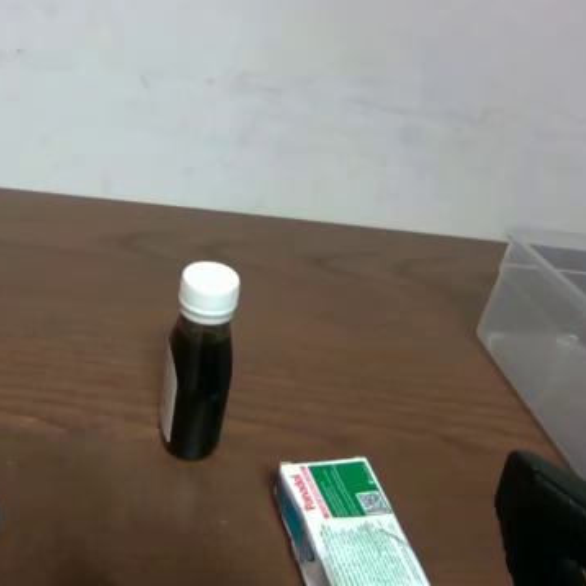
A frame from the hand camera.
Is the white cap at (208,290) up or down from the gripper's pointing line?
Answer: Down
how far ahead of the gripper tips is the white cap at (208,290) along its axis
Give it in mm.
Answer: 163 mm
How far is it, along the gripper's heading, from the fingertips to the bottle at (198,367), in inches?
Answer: 6.3 in
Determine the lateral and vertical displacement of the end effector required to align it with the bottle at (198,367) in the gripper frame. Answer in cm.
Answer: Left 1.6 cm, down 8.5 cm
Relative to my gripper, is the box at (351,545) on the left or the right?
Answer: Right
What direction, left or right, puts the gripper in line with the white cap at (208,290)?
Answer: Left
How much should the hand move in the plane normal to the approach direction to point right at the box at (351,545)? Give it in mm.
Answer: Right 55 mm, down 138 mm
